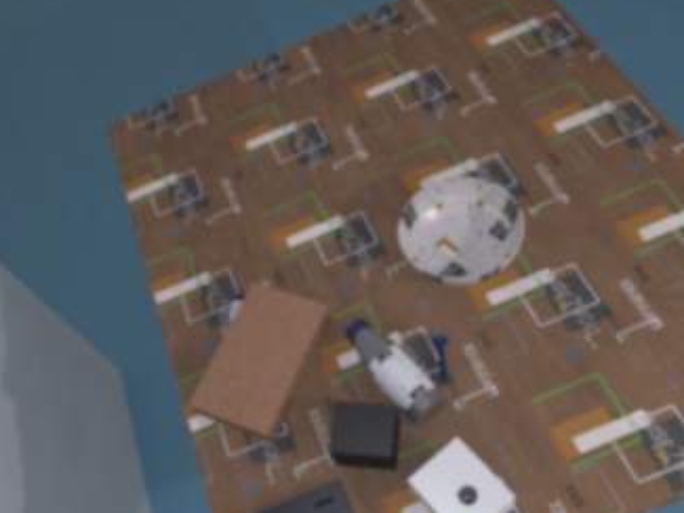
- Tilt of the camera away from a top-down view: 34 degrees
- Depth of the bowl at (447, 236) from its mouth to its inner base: 41mm
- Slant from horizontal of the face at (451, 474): 1 degree
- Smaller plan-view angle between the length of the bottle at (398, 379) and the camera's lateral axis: 53 degrees
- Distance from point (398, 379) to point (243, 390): 180mm
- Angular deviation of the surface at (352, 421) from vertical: 90 degrees
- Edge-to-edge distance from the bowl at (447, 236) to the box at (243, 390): 108mm
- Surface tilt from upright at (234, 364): 90 degrees
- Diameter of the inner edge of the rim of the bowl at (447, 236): 141mm
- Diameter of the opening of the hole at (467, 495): 20mm
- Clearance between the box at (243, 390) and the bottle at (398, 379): 32mm
